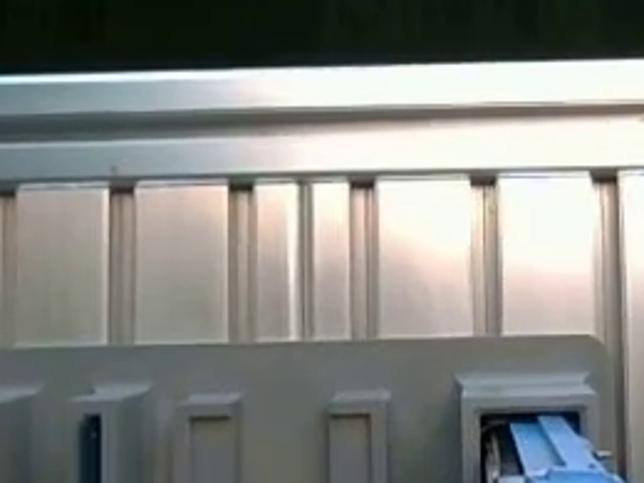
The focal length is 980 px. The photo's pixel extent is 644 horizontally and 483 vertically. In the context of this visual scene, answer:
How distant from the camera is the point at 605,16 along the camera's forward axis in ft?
3.470

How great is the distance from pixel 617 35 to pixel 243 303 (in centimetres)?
84.7

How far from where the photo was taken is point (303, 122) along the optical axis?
32.6cm

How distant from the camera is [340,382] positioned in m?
0.310

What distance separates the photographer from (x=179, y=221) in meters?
0.328

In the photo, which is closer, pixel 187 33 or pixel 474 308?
pixel 474 308

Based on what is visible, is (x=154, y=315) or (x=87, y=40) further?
(x=87, y=40)

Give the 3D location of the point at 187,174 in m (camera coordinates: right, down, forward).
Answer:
(-0.043, -0.022, 0.329)

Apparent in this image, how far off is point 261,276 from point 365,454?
0.218ft

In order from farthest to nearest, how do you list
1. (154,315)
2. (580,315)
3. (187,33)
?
(187,33)
(154,315)
(580,315)

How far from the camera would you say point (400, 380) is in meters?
0.307

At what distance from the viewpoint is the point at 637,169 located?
0.308 m

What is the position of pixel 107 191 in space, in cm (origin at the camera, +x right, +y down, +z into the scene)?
(-6.8, -1.6, 33.2)

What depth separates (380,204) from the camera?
1.046 ft

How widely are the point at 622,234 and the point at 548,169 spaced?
0.032 metres

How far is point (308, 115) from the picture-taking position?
324 millimetres

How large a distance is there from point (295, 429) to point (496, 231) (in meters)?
0.089

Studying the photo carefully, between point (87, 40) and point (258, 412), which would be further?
point (87, 40)

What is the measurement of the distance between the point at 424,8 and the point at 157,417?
2.813ft

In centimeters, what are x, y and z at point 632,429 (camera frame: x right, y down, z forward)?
(9.9, 6.0, 30.3)

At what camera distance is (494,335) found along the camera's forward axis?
311mm

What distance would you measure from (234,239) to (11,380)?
0.269 ft

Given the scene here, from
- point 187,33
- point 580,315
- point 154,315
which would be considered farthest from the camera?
point 187,33
